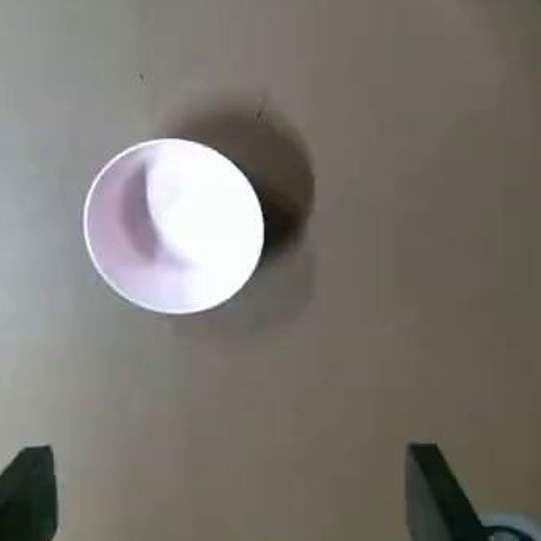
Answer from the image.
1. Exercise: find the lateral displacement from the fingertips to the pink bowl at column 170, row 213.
2.7 in to the left.
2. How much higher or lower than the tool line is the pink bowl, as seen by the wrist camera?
1.5 in up.
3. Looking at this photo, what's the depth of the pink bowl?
Roughly 18.4 in.
